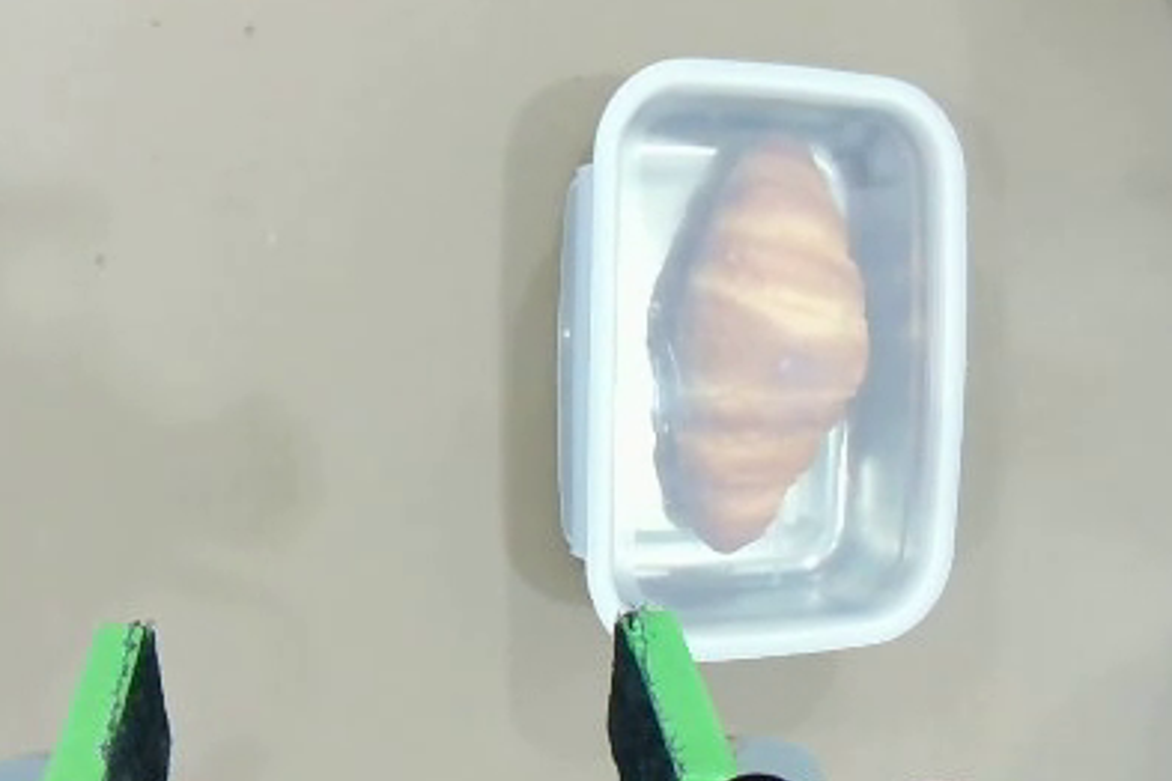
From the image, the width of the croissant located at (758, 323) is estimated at 8 cm.
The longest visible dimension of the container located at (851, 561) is 21 cm.
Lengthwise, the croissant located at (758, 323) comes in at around 14 cm.
